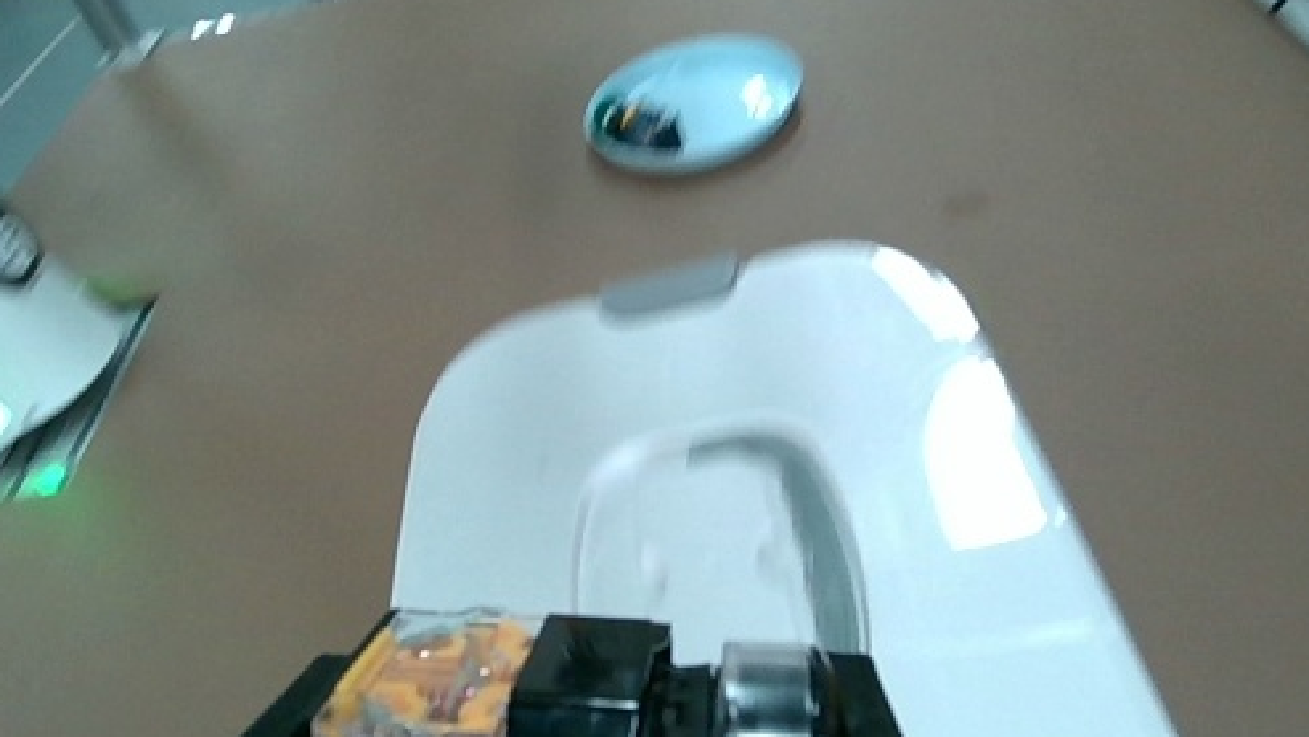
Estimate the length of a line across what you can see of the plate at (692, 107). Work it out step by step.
Actual size ≈ 18.3 cm
Edge pixels: (587, 132), (801, 78)
Apparent size = √((801 − 587)² + (132 − 78)²) = 221 px
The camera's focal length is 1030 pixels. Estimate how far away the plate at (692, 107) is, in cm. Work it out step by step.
Distance from the camera = focal length × actual size ÷ apparent size = 1030 × 18.3 ÷ 221 = 85.3 cm
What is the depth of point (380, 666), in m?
0.14
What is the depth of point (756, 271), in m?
0.48
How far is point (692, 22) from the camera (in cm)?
101.1
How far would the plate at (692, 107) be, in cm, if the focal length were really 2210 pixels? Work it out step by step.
Distance from the camera = focal length × actual size ÷ apparent size = 2210 × 18.3 ÷ 221 = 183.0 cm
